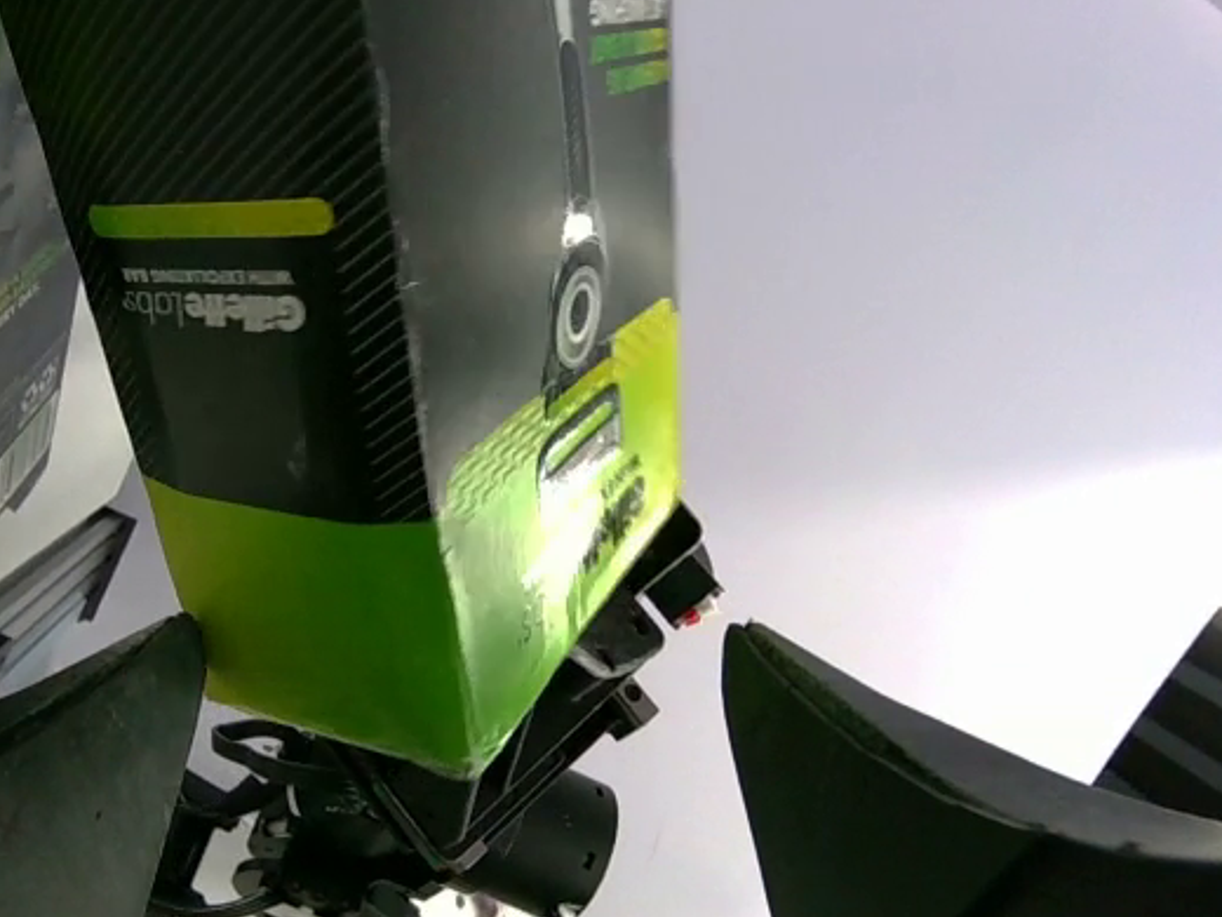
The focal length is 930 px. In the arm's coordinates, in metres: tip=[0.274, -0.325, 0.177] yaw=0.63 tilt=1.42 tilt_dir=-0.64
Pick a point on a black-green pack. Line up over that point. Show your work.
Black-green pack: pixel (365, 182)
Spot straight below the gripper: (214, 532)
Offset right in the image: about 0.059 m
Offset up in the image: about 0.009 m
Image right, in the arm's axes = (cos(yaw), sin(yaw)) = (cos(0.63), sin(0.63)) = (0.808, 0.589)
Image up, in the arm's axes = (-sin(yaw), cos(yaw)) = (-0.589, 0.808)
Move = offset right * image right + offset up * image up = 0.059 * (0.808, 0.589) + 0.009 * (-0.589, 0.808) = (0.042, 0.042) m
Target = tip + move = (0.274, -0.325) + (0.042, 0.042) = (0.316, -0.283) m
Length of the move = sqrt(0.042^2 + 0.042^2) = 0.059 m
Already lined up (within 0.02 m)? 0.059 >= 0.02, so no
